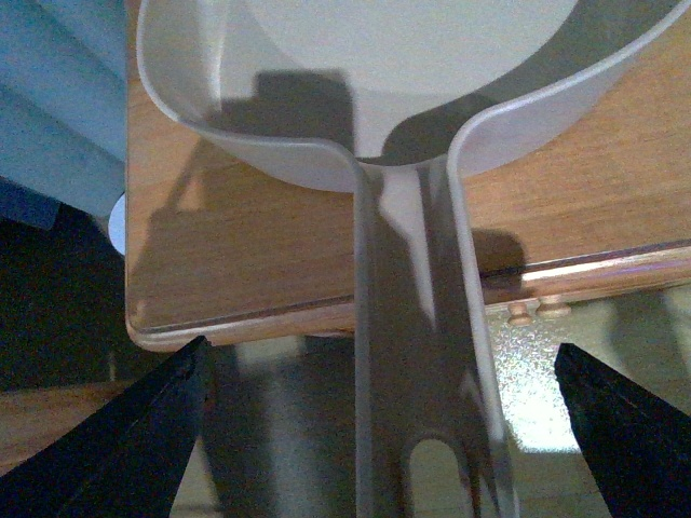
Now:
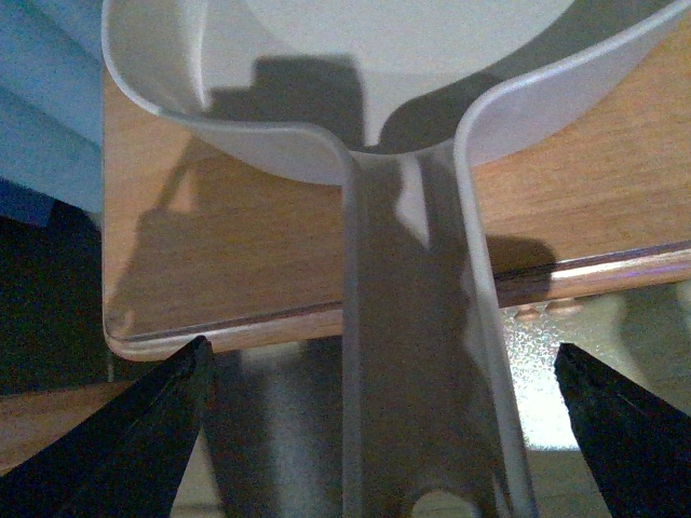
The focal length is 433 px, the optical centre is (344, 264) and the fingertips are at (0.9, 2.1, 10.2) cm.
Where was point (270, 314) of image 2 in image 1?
[282, 308]
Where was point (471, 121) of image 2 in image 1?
[462, 139]
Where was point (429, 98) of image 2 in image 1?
[425, 116]
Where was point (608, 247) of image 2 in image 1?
[584, 250]
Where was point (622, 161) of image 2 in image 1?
[598, 174]
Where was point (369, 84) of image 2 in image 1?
[371, 102]
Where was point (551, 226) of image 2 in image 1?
[534, 230]
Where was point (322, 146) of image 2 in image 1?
[336, 159]
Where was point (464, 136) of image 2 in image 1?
[456, 152]
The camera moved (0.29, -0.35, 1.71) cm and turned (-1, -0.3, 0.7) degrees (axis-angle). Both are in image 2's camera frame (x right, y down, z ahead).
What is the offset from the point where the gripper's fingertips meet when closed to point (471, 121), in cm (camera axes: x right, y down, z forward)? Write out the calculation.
Match in image 1: (462, 139)
Lens distortion: small
Without the rotation = (462, 139) rotated by (1, 0.3, -0.7) degrees = (463, 129)
Disparity in x = 463 - 471 = -8 px, too small to triangulate
Depth by eye ≈ 9.5 cm
Right of the camera = (x - centre x) * depth / focal length = (471 - 344) * 9.5 / 433 = 2.8 cm
Down from the camera = (y - centre y) * depth / focal length = (121 - 264) * 9.5 / 433 = -3.1 cm
Offset = (right, down, depth) - fingertips = (2.8, -3.1, 9.5) - (0.9, 2.1, 10.2) = (1.9, -5.2, -0.7) cm
Would closing now pinch that exact spot? no
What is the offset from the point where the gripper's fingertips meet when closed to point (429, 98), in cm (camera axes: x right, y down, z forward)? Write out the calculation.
Match in image 1: (425, 116)
Lens distortion: small
Without the rotation = (425, 116) rotated by (1, 0.3, -0.7) degrees = (426, 106)
Disparity in y = 106 - 98 = 8 px, too small to triangulate
Depth by eye ≈ 17.2 cm
Right of the camera = (x - centre x) * depth / focal length = (429 - 344) * 17.2 / 433 = 3.4 cm
Down from the camera = (y - centre y) * depth / focal length = (98 - 264) * 17.2 / 433 = -6.6 cm
Offset = (right, down, depth) - fingertips = (3.4, -6.6, 17.2) - (0.9, 2.1, 10.2) = (2.5, -8.7, 7.0) cm
Would closing now pinch that exact spot? no
